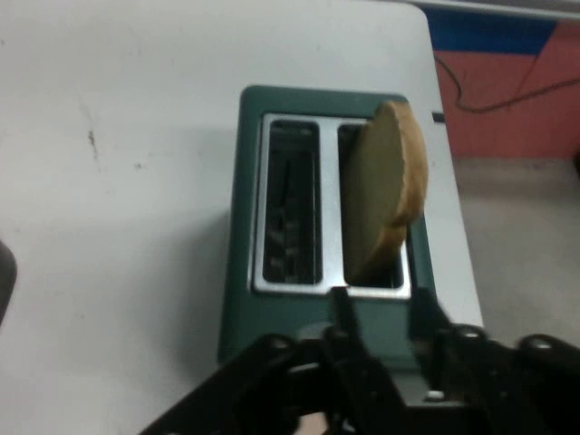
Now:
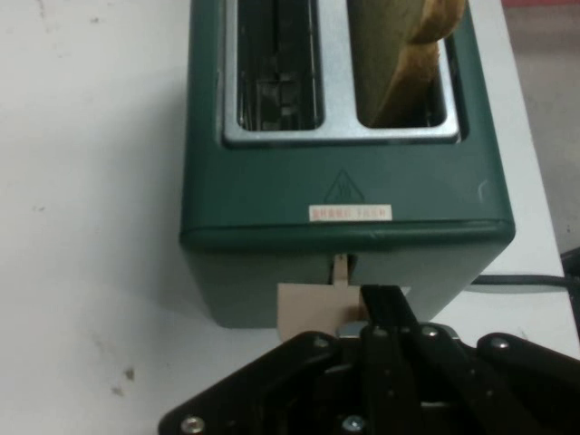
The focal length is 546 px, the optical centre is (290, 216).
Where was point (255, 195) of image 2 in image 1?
[272, 330]
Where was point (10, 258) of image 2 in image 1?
[52, 356]
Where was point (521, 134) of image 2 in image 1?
[468, 283]
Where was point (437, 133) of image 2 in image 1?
[397, 295]
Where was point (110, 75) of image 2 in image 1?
[146, 210]
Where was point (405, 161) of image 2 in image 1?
[375, 313]
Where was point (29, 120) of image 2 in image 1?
[78, 242]
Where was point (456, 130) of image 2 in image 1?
[410, 295]
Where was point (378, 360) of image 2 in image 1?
on the gripper
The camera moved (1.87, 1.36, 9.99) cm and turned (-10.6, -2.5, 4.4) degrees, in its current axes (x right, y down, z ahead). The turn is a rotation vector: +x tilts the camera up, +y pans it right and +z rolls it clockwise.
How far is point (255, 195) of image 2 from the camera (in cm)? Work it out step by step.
Same point in image 1: (272, 330)
Lens distortion: small
Without the rotation = (272, 330) rotated by (10.6, 2.5, -4.4) degrees = (301, 228)
Parallax in x = 301 − 255 = 46 px
Pixels from centre = 301 − 290 = 11 px
Depth = (focal length × move right − pixels from centre × move ahead) / parallax = (546 × 1.87 − 11 × 9.99) / 46 = (1021.02 − 109.89) / 46 = 911.13 / 46 = 19.8 cm
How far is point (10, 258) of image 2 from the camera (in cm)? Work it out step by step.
Same point in image 1: (52, 356)
Lens distortion: small
Without the rotation = (52, 356) rotated by (10.6, 2.5, -4.4) degrees = (94, 267)
Parallax in x = 94 − 10 = 84 px
Pixels from centre = 94 − 290 = -196 px
Depth = (focal length × move right − pixels from centre × move ahead) / parallax = (546 × 1.87 − (-196) × 9.99) / 84 = (1021.02 − (-1958.04)) / 84 = 2979.06 / 84 = 35.5 cm
